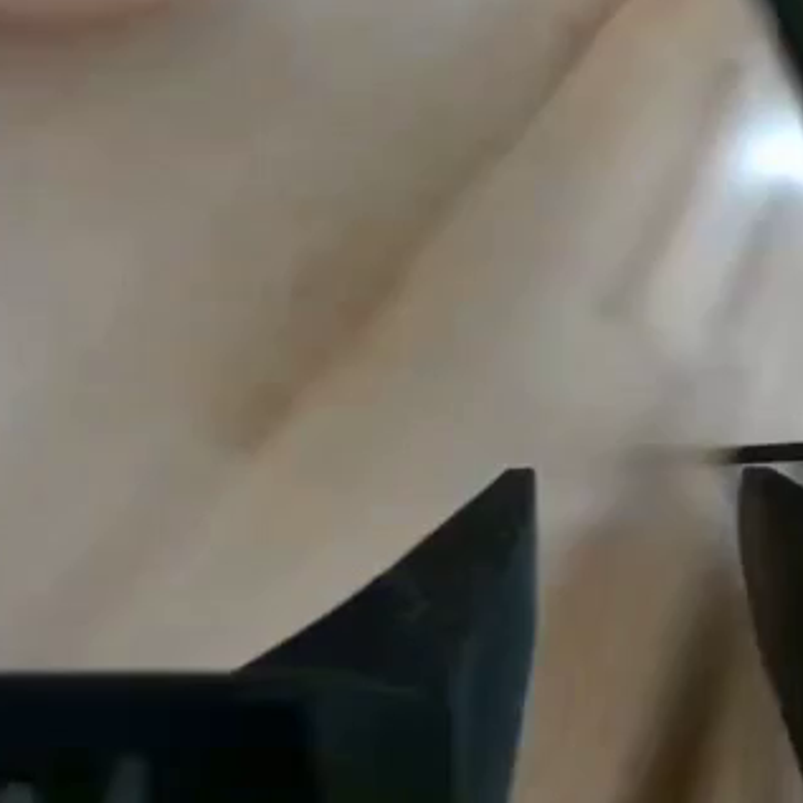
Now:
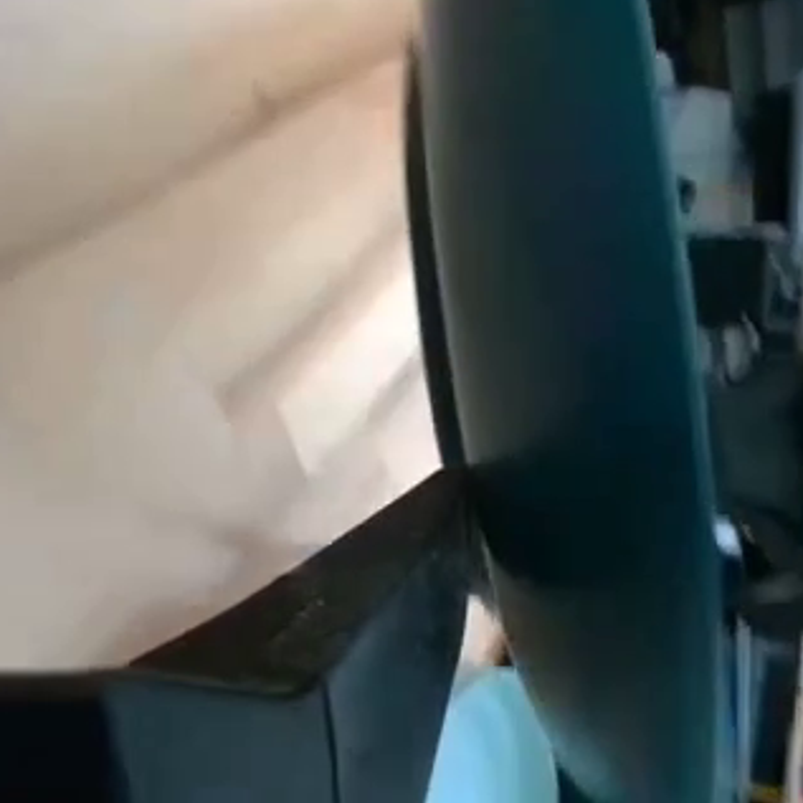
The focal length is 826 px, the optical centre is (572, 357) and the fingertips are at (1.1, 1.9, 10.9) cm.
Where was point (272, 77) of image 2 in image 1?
[576, 0]
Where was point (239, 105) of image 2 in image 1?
[550, 44]
